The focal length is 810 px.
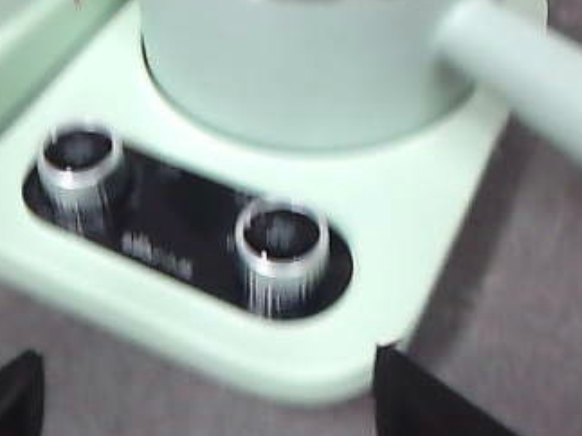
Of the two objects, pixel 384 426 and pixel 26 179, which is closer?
pixel 384 426

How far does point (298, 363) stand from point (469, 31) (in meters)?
0.128

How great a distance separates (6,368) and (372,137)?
0.767 ft

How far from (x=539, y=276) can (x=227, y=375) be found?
0.154 meters

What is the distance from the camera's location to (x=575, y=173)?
1.316 feet

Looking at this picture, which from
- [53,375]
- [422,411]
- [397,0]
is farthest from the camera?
[53,375]

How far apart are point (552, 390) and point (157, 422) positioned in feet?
0.504

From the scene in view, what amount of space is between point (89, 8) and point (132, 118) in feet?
0.199

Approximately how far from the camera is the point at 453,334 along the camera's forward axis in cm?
34.6

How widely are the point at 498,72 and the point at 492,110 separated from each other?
0.067 m

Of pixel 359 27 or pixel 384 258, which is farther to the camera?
pixel 384 258

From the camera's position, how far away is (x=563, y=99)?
0.871 ft

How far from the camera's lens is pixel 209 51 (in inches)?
11.86

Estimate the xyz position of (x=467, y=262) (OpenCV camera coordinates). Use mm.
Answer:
(77, 19, 368)

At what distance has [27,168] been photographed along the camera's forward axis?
315 millimetres

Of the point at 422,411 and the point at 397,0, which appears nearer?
the point at 422,411

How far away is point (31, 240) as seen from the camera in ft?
0.979

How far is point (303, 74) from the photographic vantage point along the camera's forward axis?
0.968 feet

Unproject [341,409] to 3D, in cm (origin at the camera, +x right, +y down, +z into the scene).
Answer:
(1.9, 7.4, 32.3)

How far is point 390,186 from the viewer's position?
32.1 centimetres

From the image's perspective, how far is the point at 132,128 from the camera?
33.6 cm

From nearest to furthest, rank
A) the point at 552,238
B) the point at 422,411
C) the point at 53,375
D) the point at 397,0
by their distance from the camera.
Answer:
the point at 422,411
the point at 397,0
the point at 53,375
the point at 552,238

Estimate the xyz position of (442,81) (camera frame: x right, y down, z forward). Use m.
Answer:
(0.058, -0.052, 0.317)
